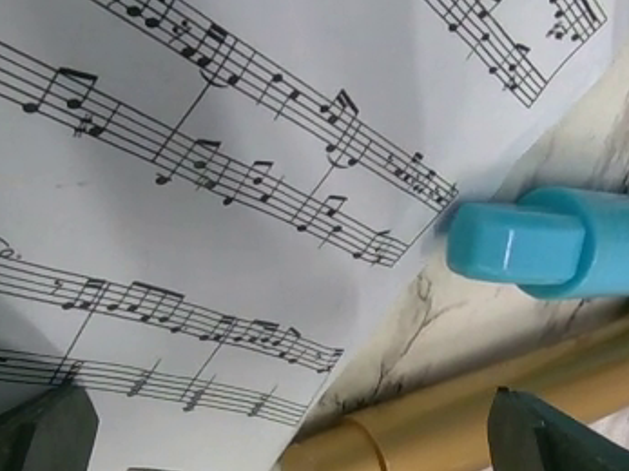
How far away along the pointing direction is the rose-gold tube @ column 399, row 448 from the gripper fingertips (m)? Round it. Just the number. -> 0.03
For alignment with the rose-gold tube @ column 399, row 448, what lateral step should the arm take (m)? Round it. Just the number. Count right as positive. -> 0.03
